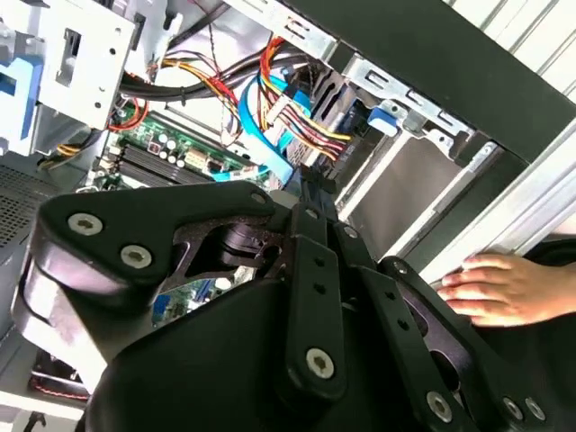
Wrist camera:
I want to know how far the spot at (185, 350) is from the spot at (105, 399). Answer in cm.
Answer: 1.4
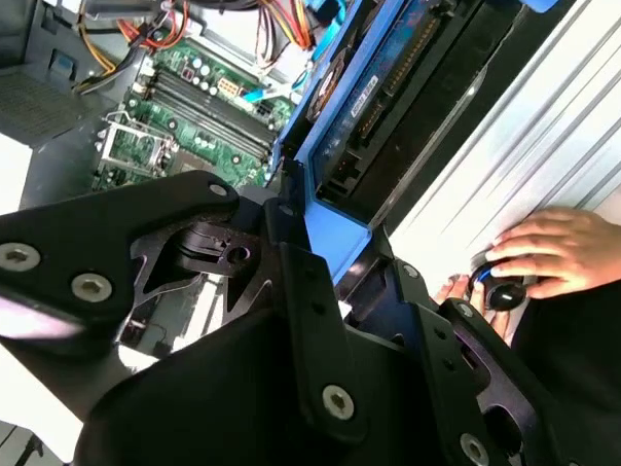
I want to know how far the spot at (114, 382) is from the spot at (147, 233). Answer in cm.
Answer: 3.0
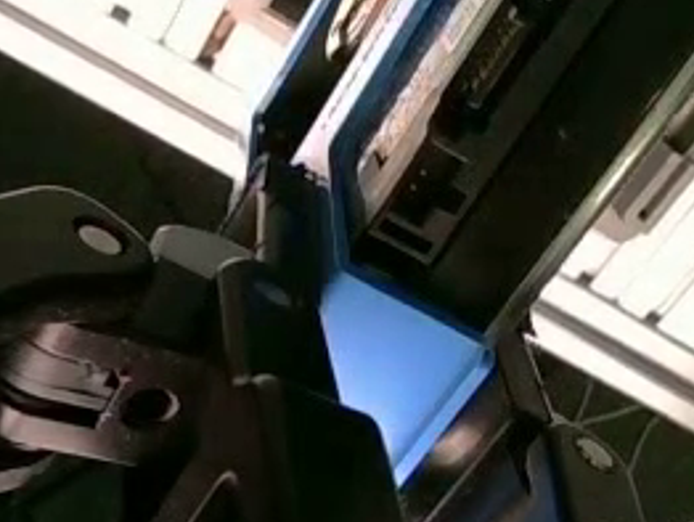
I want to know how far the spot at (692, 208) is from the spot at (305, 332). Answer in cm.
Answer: 40.0
